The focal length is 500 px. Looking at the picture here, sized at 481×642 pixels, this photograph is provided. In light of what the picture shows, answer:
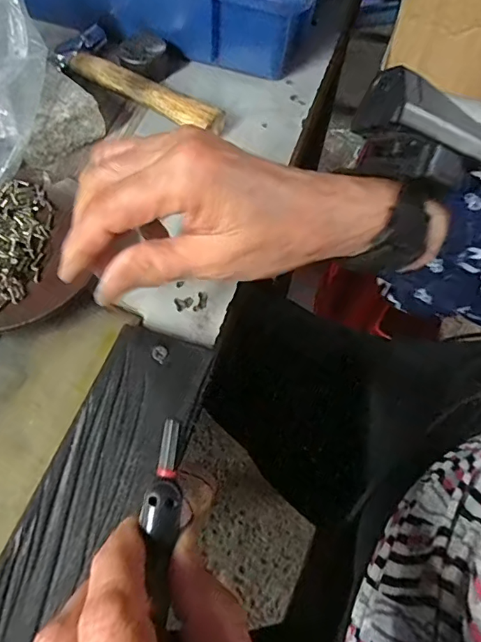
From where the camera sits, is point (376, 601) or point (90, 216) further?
point (376, 601)

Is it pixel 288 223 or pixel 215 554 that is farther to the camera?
pixel 215 554

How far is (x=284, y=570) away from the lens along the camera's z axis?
817 millimetres

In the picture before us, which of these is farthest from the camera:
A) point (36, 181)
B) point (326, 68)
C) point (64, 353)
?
point (326, 68)

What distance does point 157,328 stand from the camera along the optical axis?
0.267m

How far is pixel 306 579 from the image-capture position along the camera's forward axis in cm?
43.6

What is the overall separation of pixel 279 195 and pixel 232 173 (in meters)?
0.024

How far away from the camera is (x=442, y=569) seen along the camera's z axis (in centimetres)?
27.8

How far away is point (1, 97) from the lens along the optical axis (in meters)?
0.289

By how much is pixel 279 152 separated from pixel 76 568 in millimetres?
268

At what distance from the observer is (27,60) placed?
307 mm

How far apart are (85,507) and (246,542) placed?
67.7cm

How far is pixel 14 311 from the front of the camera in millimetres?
253

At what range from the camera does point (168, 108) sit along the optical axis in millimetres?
332

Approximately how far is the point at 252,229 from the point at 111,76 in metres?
0.225

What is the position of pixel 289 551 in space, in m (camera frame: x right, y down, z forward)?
(0.070, 0.350, 0.831)

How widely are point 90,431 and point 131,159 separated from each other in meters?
0.123

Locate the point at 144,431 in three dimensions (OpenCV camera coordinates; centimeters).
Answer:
(-4.5, 4.9, 23.0)

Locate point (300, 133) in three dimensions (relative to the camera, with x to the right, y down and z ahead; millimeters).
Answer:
(41, -134, 346)

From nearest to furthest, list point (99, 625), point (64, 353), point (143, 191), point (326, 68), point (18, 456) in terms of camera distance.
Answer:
point (99, 625)
point (143, 191)
point (18, 456)
point (64, 353)
point (326, 68)

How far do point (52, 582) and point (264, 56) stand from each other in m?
0.358

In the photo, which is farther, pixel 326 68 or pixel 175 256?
pixel 326 68

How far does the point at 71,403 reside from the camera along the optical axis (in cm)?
24.4
